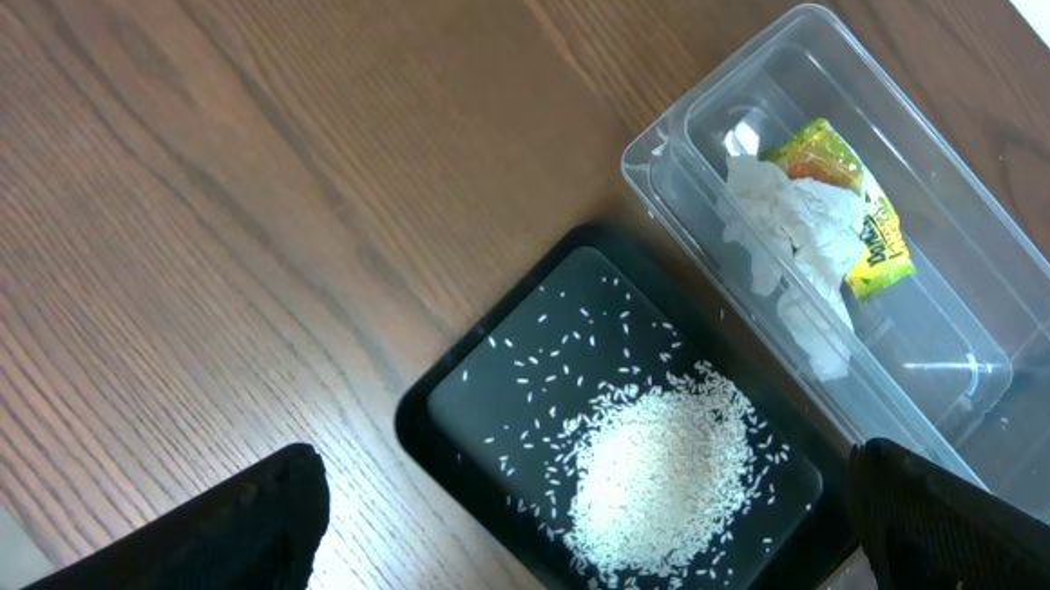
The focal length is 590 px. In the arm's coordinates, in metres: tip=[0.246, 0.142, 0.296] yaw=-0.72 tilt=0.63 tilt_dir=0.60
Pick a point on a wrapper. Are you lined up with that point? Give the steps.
Wrapper: pixel (882, 248)
Going straight down, the gripper lands at: (498, 382)
Error right in the picture ~ 0.258 m
Error up in the picture ~ 0.092 m
Picture right, in the arm's axes = (cos(yaw), sin(yaw)) = (cos(-0.72), sin(-0.72)) = (0.752, -0.659)
Picture up, in the arm's axes = (-sin(yaw), cos(yaw)) = (0.659, 0.752)
Move = error right * picture right + error up * picture up = 0.258 * (0.752, -0.659) + 0.092 * (0.659, 0.752) = (0.255, -0.101) m
Target = tip + move = (0.246, 0.142) + (0.255, -0.101) = (0.501, 0.041) m
Distance to move = sqrt(0.255**2 + (-0.101)**2) = 0.274 m
Lined up (within 0.02 m)? 0.274 >= 0.02, so no
